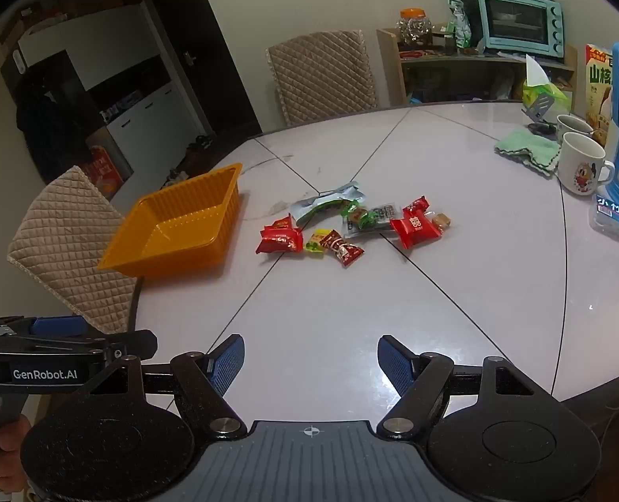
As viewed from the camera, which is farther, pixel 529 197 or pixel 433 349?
pixel 529 197

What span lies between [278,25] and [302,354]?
1.503 metres

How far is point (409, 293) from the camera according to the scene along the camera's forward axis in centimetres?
32.5

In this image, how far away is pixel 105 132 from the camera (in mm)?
1773

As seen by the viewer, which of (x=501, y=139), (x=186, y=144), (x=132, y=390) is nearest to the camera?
(x=132, y=390)

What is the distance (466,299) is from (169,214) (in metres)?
0.581

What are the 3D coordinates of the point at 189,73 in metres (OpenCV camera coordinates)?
(-1.328, -2.002, 2.676)

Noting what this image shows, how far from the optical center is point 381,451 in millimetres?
46

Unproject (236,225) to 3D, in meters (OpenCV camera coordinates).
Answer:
(-0.128, -0.046, 0.509)

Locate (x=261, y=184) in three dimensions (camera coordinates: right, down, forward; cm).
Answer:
(-9.7, -13.7, 58.6)

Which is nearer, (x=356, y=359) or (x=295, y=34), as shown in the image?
(x=356, y=359)

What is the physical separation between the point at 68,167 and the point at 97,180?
1.103ft

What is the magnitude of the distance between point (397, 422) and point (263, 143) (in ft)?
2.529

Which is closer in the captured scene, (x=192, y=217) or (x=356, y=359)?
(x=356, y=359)

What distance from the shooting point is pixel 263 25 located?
114.9 cm

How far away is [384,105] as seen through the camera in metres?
1.408

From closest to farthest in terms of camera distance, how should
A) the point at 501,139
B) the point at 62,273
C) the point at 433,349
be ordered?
1. the point at 433,349
2. the point at 501,139
3. the point at 62,273

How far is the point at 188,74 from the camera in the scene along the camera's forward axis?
2.677 meters

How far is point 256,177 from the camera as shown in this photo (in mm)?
613

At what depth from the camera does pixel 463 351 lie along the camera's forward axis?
259mm

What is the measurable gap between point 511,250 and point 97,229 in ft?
3.839

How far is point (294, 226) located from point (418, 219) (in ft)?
0.616

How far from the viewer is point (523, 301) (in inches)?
10.61
